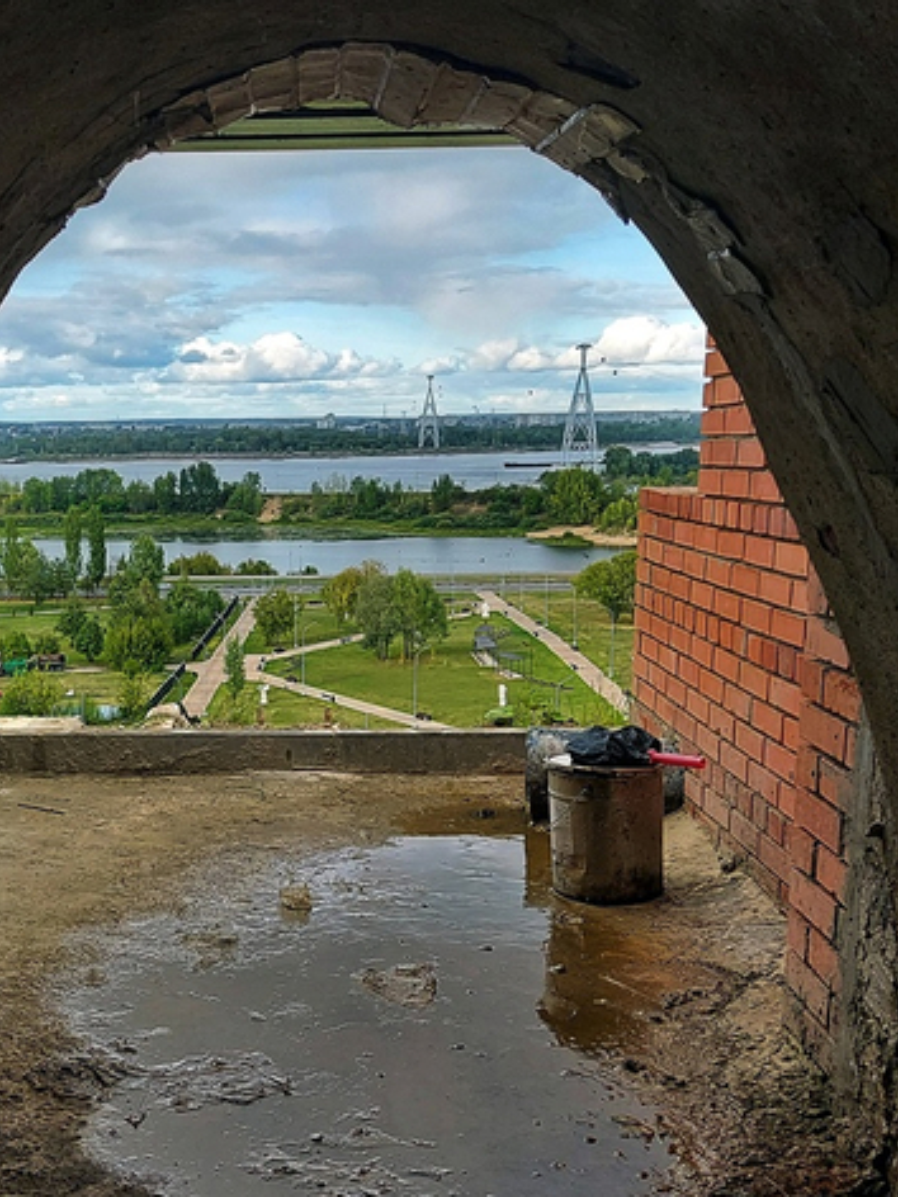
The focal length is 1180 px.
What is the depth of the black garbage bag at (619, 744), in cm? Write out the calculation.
Edge pixels: (566, 745), (661, 747)
Real size ≈ 34.5 cm
Size in the image = √((661 − 566)² + (747 − 745)²) = 95 px
Depth = focal length × real size / size in the image = 1180 × 34.5 / 95 = 428.5 cm
